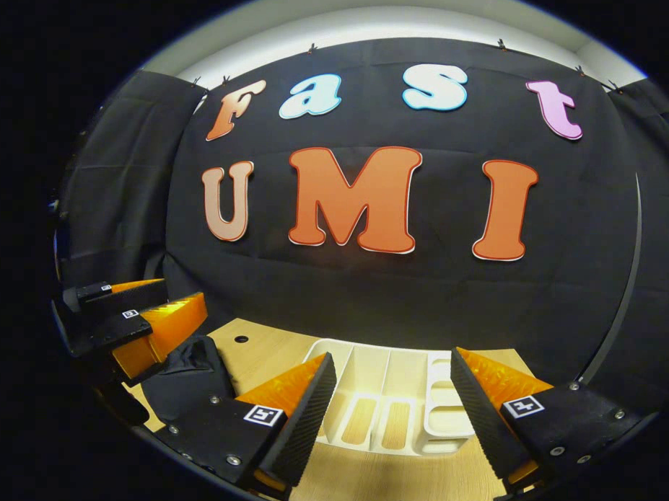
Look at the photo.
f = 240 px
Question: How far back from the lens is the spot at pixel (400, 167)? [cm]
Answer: approx. 51.4 cm

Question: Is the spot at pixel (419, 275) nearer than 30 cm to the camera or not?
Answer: nope

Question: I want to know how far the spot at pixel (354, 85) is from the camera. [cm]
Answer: approx. 51.1 cm

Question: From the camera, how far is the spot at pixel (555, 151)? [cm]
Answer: approx. 34.1 cm

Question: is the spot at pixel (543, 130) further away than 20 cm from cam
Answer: yep

